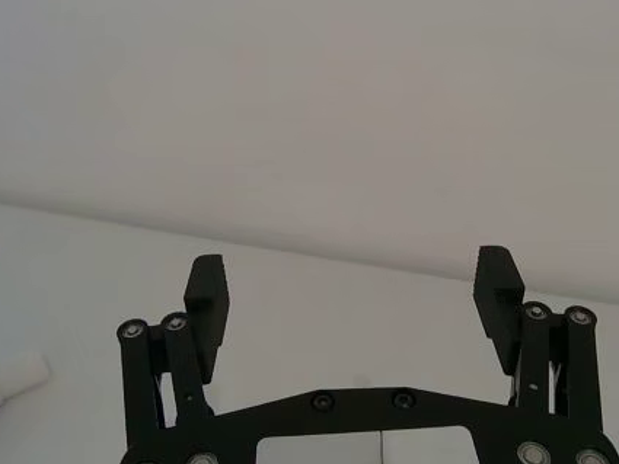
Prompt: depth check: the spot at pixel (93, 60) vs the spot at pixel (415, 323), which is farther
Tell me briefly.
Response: It's the spot at pixel (93, 60).

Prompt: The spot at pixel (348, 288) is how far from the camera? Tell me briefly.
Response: About 36.1cm from the camera.

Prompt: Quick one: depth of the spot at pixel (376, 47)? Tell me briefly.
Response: 33.3cm.

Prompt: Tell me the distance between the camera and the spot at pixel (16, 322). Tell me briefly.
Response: Estimated at 33.0cm.

